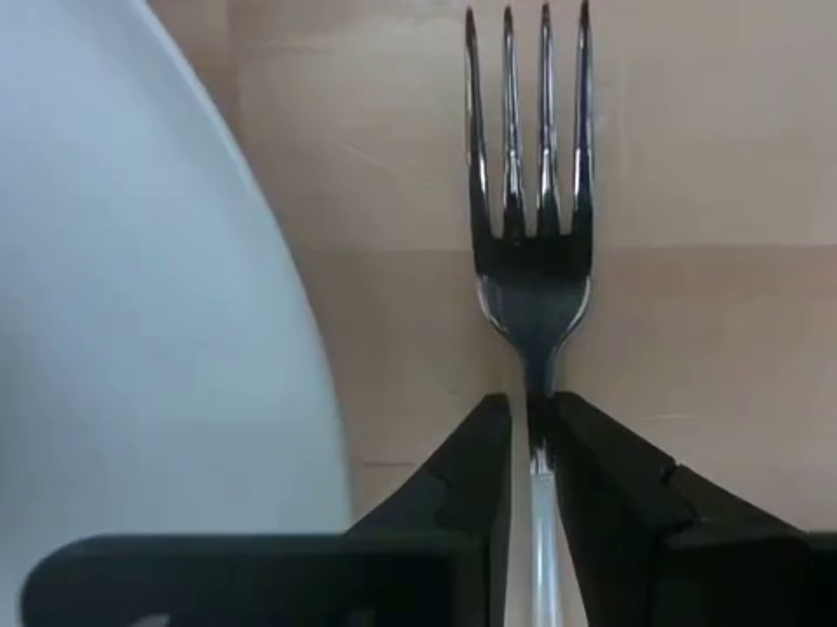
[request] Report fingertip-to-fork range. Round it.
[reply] 0.03 metres.
